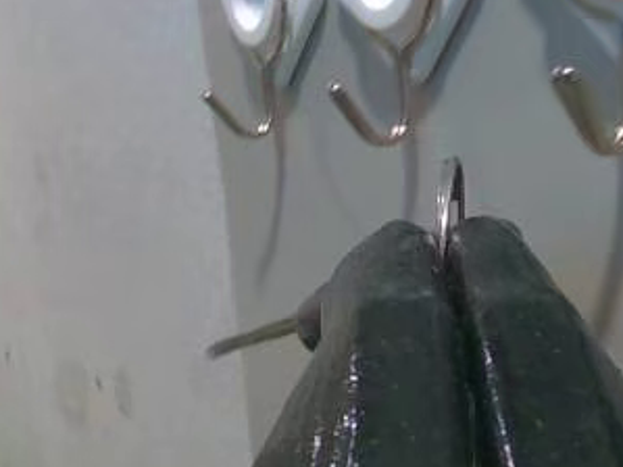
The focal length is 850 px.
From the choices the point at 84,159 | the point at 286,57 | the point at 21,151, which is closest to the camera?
the point at 286,57

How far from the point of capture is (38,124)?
450 mm

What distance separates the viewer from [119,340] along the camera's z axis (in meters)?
0.40

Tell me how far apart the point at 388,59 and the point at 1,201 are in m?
0.42

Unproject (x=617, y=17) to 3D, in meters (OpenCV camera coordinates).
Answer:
(0.049, -0.034, 0.129)

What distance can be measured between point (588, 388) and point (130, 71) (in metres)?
0.28

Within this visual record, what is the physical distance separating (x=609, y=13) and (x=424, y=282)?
2.98 inches

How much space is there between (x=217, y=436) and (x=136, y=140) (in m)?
0.12

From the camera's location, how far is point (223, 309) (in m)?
0.29

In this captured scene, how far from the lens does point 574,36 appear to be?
0.467 ft

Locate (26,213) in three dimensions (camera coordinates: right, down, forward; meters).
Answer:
(-0.166, -0.012, 0.508)

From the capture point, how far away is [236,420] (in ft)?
0.97

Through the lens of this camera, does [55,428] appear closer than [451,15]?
No

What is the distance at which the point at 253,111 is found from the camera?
240 mm

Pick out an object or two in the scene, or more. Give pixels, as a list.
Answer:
- thin key ring (449, 192)

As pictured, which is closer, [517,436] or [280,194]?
[517,436]

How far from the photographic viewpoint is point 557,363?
0.218ft

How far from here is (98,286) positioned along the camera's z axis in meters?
0.41
